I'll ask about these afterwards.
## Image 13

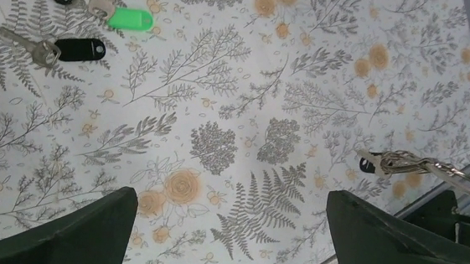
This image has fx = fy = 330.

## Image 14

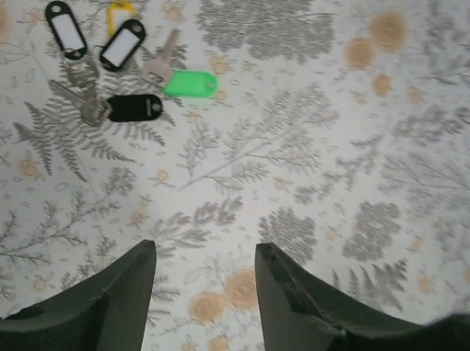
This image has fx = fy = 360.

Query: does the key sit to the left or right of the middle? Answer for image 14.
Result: left
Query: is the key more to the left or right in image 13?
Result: left
